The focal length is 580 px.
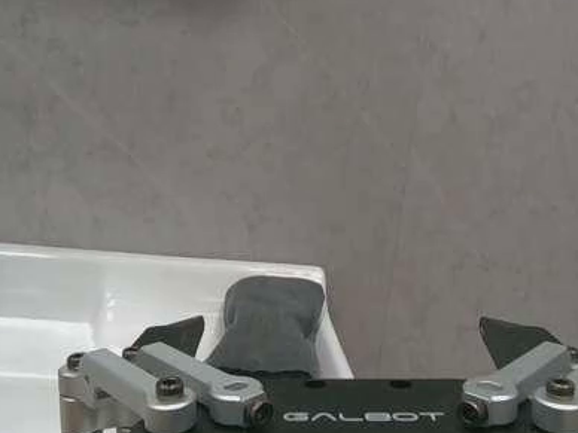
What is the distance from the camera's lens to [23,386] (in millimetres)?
481

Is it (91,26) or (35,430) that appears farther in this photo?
(91,26)

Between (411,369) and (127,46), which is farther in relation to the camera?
(411,369)

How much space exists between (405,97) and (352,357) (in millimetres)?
292

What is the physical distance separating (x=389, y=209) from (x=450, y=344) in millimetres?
178

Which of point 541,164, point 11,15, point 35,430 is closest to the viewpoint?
point 35,430

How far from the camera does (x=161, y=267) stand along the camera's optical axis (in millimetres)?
581

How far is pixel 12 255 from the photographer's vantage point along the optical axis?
1.836 ft

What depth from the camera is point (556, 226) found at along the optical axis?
2.073ft

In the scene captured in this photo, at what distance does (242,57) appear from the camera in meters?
0.563

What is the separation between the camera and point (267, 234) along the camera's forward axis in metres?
0.609

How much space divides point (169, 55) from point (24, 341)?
295 millimetres

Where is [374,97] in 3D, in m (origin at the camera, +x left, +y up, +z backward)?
(-0.087, 0.122, -0.583)

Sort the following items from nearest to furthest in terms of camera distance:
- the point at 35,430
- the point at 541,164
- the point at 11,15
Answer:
the point at 35,430, the point at 11,15, the point at 541,164

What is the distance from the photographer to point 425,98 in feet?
1.925

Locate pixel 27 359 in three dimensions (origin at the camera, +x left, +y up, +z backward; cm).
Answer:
(22.4, -12.3, -51.1)

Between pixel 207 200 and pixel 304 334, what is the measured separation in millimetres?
183

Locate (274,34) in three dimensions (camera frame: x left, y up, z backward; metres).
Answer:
(0.014, 0.178, -0.560)

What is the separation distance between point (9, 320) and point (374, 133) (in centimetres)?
39.9

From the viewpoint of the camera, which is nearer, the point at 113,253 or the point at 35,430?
the point at 35,430

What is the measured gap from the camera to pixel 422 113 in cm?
59.0

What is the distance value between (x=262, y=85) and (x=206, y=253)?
182mm

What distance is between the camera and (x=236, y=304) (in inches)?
20.16
